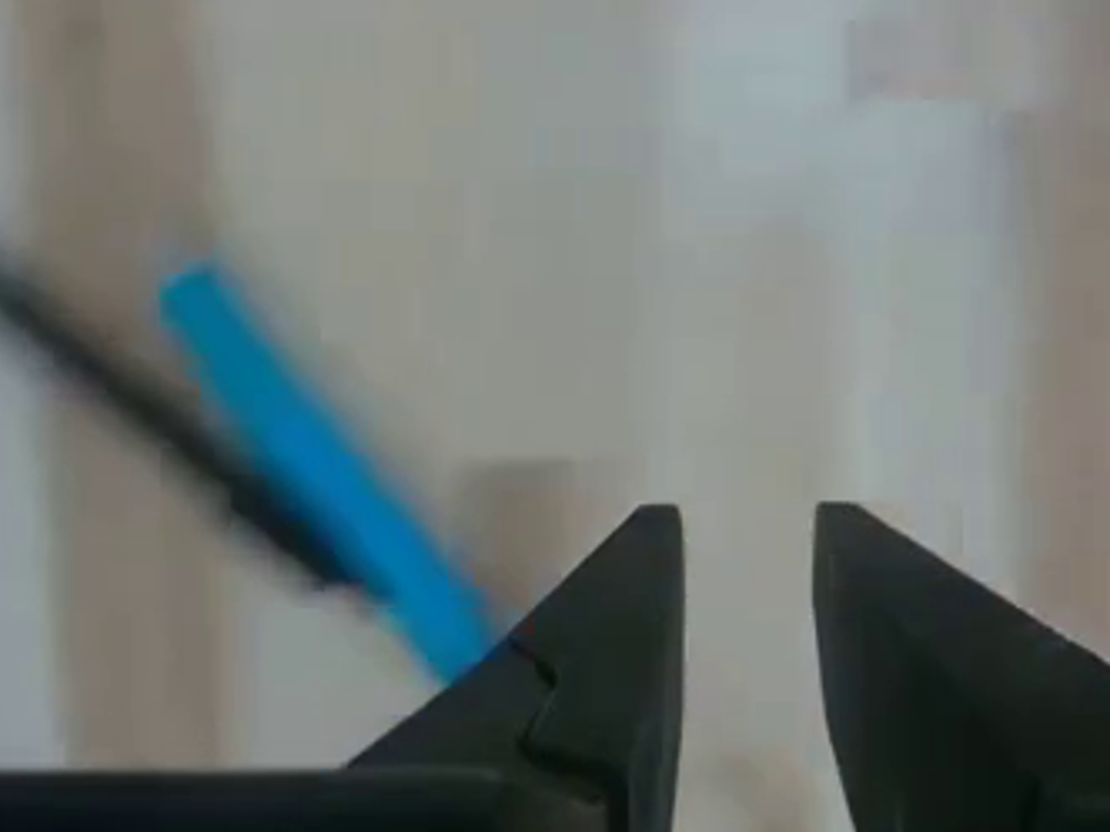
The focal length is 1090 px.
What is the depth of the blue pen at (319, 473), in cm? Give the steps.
Physical span ≈ 1.8 cm
Edges: (286, 500), (351, 449)
Span in the image = √((351 - 286)² + (500 - 449)²) = 83 px
Depth = focal length × physical span / span in the image = 1090 × 1.8 / 83 = 23.6 cm
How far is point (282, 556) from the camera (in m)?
0.240
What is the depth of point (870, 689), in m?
0.086
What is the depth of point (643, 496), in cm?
25.1
